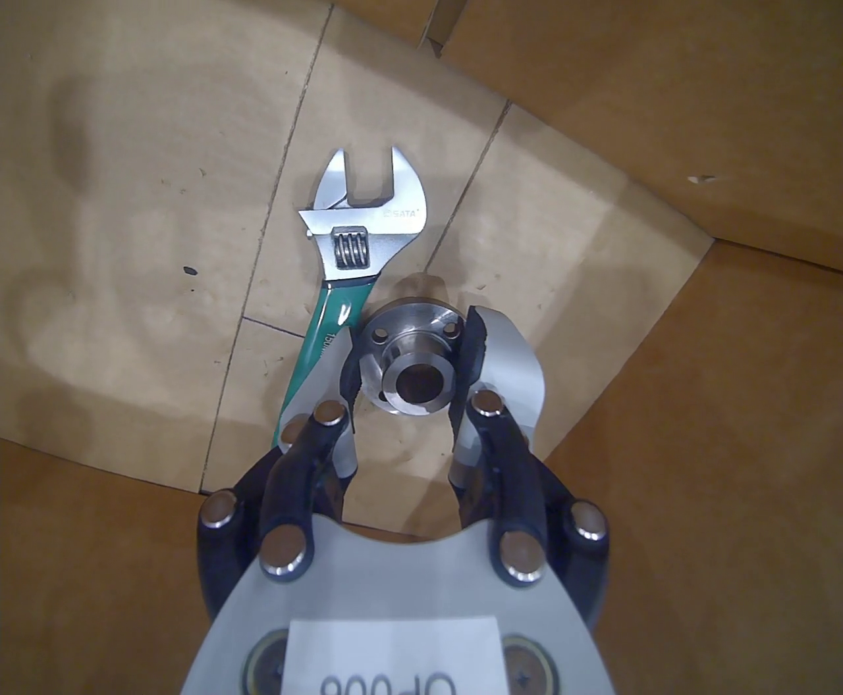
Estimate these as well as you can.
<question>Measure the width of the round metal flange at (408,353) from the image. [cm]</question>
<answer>Looks like 3.4 centimeters.</answer>
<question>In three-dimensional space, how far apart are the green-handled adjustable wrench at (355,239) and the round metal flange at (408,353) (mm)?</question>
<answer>That's roughly 45 millimeters.</answer>
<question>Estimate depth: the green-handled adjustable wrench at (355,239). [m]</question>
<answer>Close to 0.112 meters.</answer>
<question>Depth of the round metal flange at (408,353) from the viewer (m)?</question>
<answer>Looks like 0.109 meters.</answer>
